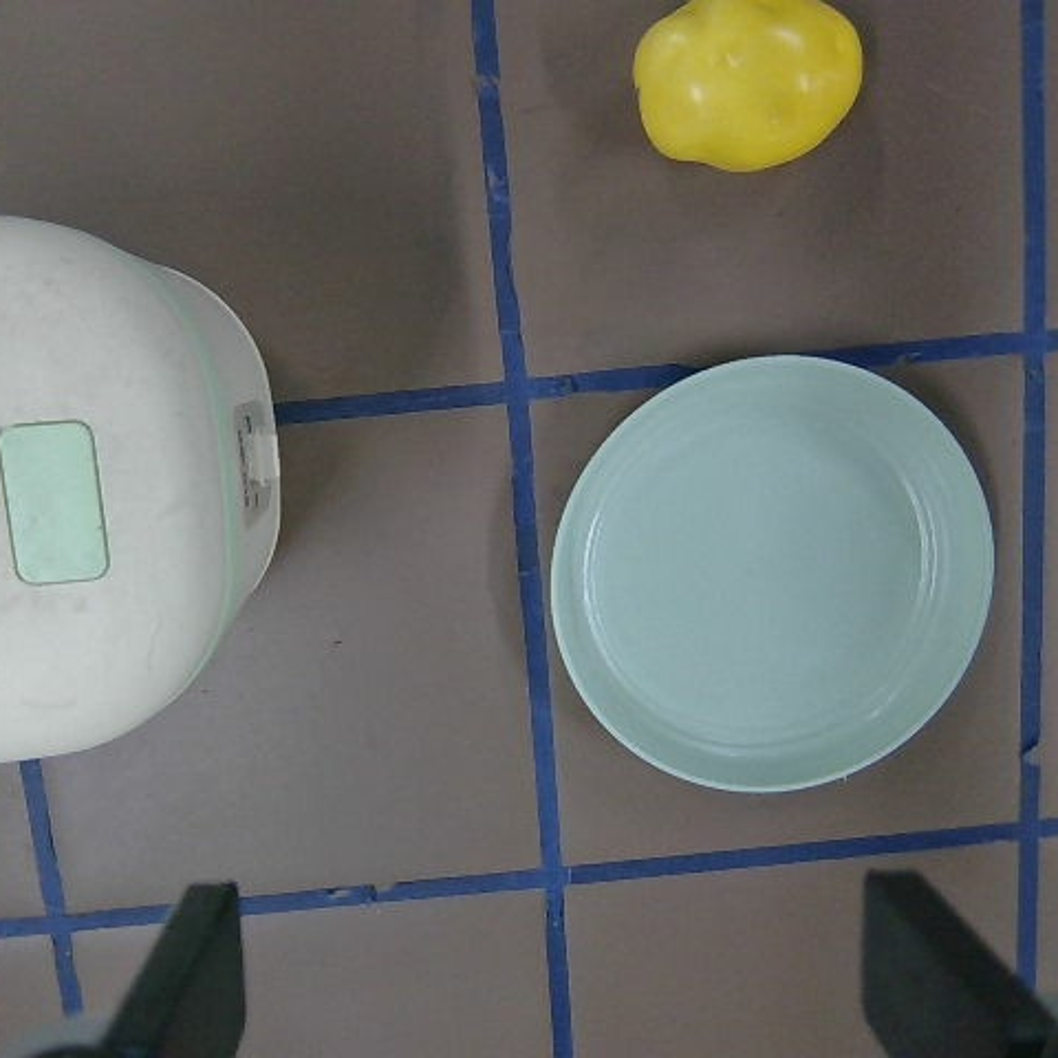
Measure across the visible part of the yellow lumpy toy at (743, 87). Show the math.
Real size ≈ 9.1 cm
Opposite edges: (635, 87), (860, 87)
Apparent size = 860 - 635 = 225 px
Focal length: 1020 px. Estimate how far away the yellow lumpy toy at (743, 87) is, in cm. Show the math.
Depth = focal length × real size / apparent size = 1020 × 9.1 / 225 = 41.3 cm
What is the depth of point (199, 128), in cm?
44.5
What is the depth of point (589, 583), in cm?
46.8
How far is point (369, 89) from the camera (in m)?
0.444
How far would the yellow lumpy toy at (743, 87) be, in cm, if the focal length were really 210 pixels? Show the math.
Depth = focal length × real size / apparent size = 210 × 9.1 / 225 = 8.5 cm
